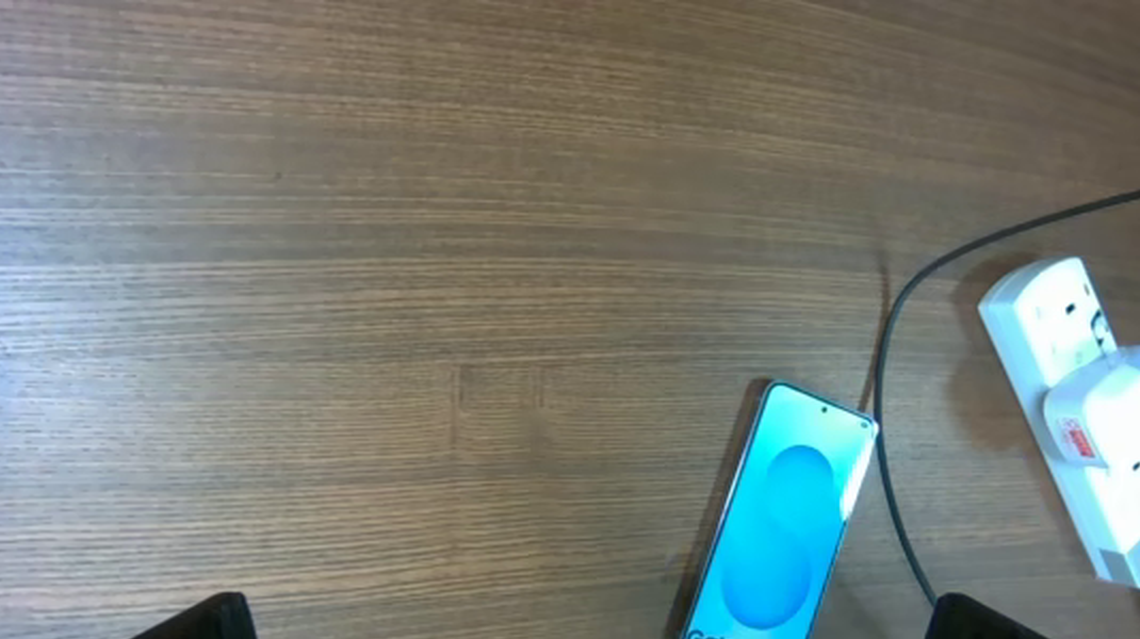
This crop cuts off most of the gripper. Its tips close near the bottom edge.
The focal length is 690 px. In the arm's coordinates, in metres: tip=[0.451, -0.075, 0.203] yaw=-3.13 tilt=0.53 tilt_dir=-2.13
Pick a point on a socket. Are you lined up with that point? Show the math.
Socket: at (1045, 316)
Going straight down, the gripper lands at: (445, 454)
Offset right in the picture ≈ 0.317 m
Offset up in the picture ≈ 0.068 m
Picture right, in the arm's axes = (cos(yaw), sin(yaw)) = (cos(-3.13), sin(-3.13)) = (-1.000, -0.012)
Picture up, in the arm's axes = (-sin(yaw), cos(yaw)) = (0.012, -1.000)
Move = offset right × picture right + offset up × picture up = 0.317 × (-1.000, -0.012) + 0.068 × (0.012, -1.000) = (-0.316, -0.072) m
Goal = tip + move = (0.451, -0.075) + (-0.316, -0.072) = (0.135, -0.147) m
Distance to move = √((-0.316)² + (-0.072)²) = 0.324 m
Lined up (within 0.02 m)? 0.324 ≥ 0.02, so no
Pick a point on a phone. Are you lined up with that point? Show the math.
Phone: at (812, 437)
Going straight down, the gripper lands at: (445, 454)
Offset right in the picture ≈ 0.181 m
Offset up in the picture ≈ 0.004 m
Picture right, in the arm's axes = (cos(yaw), sin(yaw)) = (cos(-3.13), sin(-3.13)) = (-1.000, -0.012)
Picture up, in the arm's axes = (-sin(yaw), cos(yaw)) = (0.012, -1.000)
Move = offset right × picture right + offset up × picture up = 0.181 × (-1.000, -0.012) + 0.004 × (0.012, -1.000) = (-0.181, -0.006) m
Goal = tip + move = (0.451, -0.075) + (-0.181, -0.006) = (0.270, -0.081) m
Distance to move = √((-0.181)² + (-0.006)²) = 0.181 m
Lined up (within 0.02 m)? 0.181 ≥ 0.02, so no
